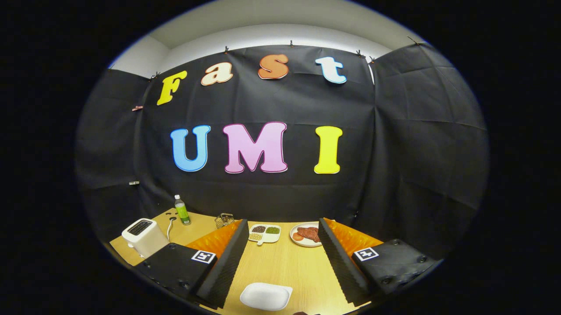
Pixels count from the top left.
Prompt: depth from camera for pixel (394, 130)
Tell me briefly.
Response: Judging by eye, pixel (394, 130) is 666 mm from the camera.

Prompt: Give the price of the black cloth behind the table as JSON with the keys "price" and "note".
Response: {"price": null, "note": "The price can't be told from the photo."}

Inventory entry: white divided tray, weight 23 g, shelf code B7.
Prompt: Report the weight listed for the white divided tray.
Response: 23 g

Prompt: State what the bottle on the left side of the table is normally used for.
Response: It is normally used to hold a liquid, such as a drink.

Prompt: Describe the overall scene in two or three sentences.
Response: A fisheye view shows a light wooden table in front of a black cloth backdrop decorated with large colourful letters. A two-fingered gripper reaches in from the bottom, and the table holds several items, including a bottle, a white appliance-like object and some white dishes.

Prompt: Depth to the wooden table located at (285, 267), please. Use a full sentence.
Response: The range from the camera to the wooden table located at (285, 267) is 396 mm.

